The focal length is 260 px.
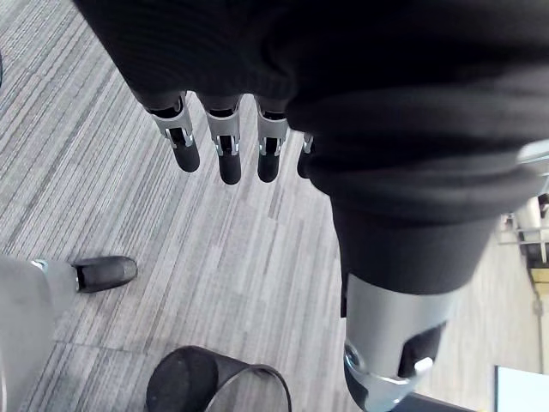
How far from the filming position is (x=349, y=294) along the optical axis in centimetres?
9.7

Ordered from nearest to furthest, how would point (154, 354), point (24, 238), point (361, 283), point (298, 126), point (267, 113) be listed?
point (298, 126) < point (361, 283) < point (267, 113) < point (24, 238) < point (154, 354)

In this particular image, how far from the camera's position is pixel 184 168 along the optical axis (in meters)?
0.172

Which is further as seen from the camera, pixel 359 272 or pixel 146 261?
pixel 146 261

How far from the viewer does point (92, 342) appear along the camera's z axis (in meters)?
0.481

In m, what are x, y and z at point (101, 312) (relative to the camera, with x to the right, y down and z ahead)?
(-0.343, 0.186, 0.496)

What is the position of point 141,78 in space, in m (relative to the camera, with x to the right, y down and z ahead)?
(-0.039, -0.038, 0.073)

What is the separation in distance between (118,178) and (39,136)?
0.139m

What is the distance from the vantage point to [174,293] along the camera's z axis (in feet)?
1.915

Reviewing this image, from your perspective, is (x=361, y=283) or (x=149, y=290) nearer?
(x=361, y=283)

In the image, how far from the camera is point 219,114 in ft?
0.426

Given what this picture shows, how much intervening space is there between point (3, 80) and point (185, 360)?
62.3 centimetres

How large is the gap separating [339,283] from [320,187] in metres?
0.993

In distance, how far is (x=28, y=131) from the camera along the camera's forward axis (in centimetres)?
45.7

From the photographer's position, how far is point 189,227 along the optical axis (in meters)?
0.623

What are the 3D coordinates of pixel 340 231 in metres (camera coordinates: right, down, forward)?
(0.017, 0.005, 0.077)

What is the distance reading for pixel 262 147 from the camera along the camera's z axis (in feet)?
0.512

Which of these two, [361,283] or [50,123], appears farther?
[50,123]

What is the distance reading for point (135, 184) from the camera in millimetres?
560

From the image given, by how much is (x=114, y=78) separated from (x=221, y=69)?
0.655 meters

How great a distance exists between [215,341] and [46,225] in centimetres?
42.3

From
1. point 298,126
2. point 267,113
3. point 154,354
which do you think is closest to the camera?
point 298,126
